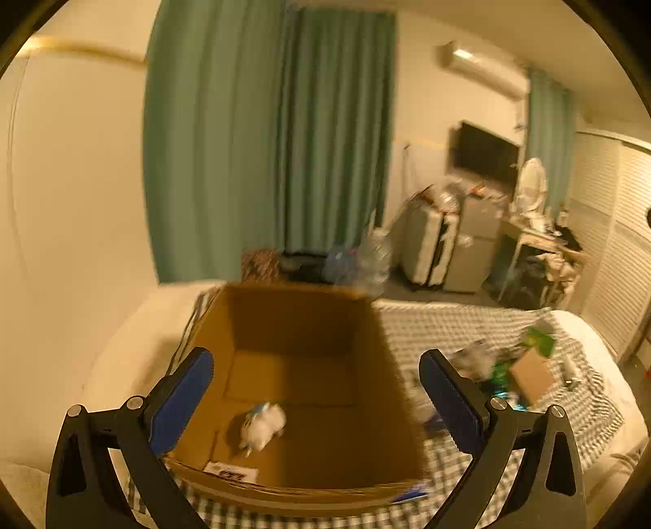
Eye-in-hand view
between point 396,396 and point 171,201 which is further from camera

point 171,201

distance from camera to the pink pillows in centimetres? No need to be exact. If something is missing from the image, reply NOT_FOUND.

NOT_FOUND

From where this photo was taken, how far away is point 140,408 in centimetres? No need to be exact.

6 cm

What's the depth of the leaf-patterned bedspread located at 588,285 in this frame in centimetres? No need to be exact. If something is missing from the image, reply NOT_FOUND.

NOT_FOUND

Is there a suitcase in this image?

yes

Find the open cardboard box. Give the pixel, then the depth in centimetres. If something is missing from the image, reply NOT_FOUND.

368,411, 30 cm

